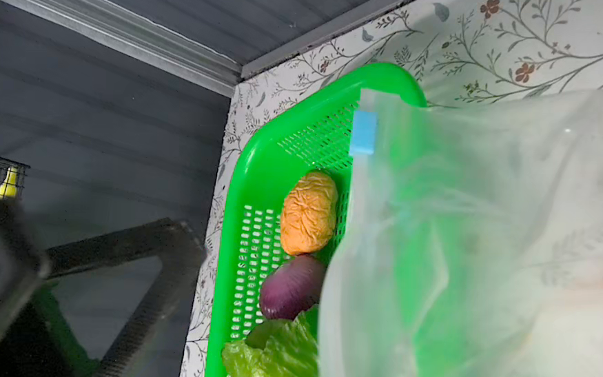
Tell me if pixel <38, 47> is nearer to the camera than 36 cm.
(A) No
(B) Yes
(A) No

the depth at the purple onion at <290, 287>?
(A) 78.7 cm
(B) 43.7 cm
(B) 43.7 cm

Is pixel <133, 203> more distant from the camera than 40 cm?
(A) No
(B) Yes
(B) Yes

